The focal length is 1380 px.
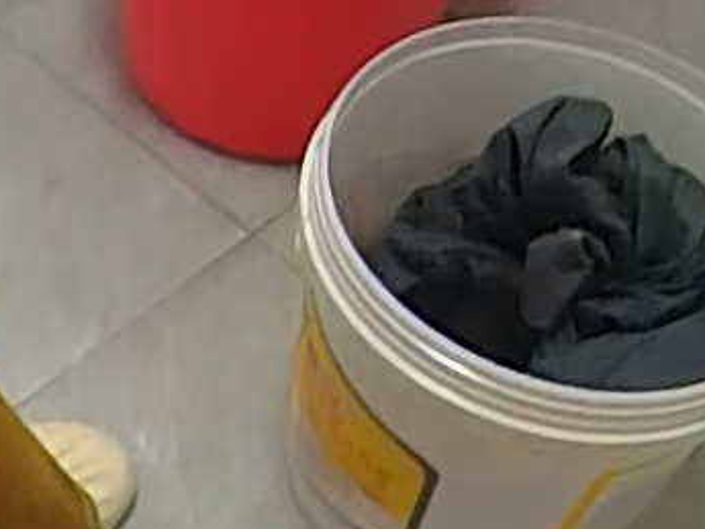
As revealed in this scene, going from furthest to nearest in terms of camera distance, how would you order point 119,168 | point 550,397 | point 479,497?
point 119,168
point 479,497
point 550,397

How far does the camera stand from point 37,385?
928mm

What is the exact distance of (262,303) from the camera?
1018mm

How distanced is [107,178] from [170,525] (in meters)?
0.345

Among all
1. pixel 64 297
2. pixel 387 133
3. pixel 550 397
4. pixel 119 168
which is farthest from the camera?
pixel 119 168

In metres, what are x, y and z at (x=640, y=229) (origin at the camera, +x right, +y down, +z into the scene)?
(0.157, -0.019, 0.767)

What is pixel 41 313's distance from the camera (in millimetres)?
984

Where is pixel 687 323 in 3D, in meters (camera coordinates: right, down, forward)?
(0.184, 0.033, 0.775)

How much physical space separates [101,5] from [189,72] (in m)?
0.149

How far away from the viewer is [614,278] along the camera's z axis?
0.772 metres

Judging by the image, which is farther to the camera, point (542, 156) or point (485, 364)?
point (542, 156)

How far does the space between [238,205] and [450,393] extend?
46.1 cm

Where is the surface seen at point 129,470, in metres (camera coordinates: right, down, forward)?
(-0.139, 0.129, 0.852)

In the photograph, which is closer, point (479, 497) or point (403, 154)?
point (479, 497)

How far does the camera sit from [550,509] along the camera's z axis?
2.479 ft

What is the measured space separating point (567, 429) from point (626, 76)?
270mm

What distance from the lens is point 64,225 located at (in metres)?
1.072

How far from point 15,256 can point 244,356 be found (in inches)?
7.71

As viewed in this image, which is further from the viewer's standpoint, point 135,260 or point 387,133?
point 135,260

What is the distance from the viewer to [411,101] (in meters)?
0.826

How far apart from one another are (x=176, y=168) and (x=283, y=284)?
0.146 m

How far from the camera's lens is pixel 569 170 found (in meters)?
0.758

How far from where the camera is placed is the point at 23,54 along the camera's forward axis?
1168 mm
